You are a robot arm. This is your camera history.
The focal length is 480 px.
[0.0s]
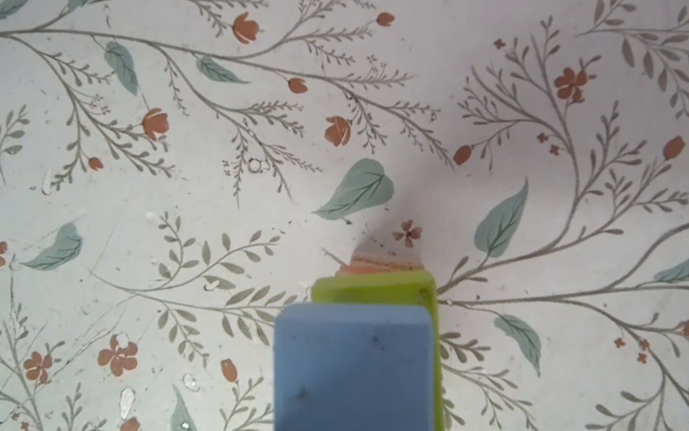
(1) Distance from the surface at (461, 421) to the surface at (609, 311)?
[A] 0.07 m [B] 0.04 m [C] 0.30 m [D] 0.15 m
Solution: [A] 0.07 m
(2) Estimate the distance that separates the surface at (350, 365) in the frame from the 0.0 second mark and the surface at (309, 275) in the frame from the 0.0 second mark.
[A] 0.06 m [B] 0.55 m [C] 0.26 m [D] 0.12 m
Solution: [D] 0.12 m
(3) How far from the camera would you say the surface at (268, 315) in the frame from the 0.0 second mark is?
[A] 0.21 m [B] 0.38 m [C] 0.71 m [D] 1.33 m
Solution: [A] 0.21 m
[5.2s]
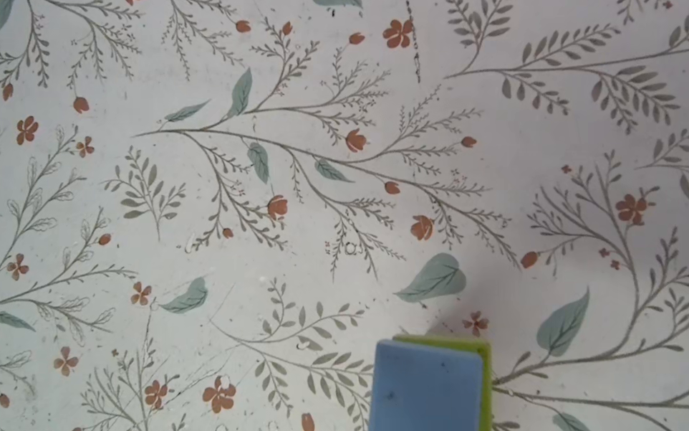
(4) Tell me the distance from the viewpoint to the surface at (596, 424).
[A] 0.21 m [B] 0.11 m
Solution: [A] 0.21 m
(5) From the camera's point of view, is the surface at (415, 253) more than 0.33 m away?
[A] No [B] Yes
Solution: [A] No
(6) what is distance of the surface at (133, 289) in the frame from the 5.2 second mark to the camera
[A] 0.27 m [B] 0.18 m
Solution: [A] 0.27 m
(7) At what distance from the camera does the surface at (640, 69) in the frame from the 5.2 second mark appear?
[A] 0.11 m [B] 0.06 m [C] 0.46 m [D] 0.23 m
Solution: [D] 0.23 m
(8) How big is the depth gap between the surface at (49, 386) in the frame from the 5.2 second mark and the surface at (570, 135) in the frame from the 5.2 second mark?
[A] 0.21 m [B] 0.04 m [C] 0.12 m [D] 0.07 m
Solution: [B] 0.04 m
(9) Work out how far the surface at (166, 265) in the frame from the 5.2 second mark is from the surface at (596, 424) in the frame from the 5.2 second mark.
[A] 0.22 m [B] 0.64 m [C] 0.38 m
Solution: [A] 0.22 m
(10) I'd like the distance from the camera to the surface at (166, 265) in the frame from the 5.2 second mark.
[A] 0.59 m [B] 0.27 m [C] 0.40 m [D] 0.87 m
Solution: [B] 0.27 m
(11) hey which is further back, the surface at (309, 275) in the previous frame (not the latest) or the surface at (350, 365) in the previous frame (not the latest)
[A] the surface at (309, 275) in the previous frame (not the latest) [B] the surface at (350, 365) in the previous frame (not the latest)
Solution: [A] the surface at (309, 275) in the previous frame (not the latest)
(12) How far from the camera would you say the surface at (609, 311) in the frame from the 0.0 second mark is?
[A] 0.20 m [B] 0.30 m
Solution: [A] 0.20 m
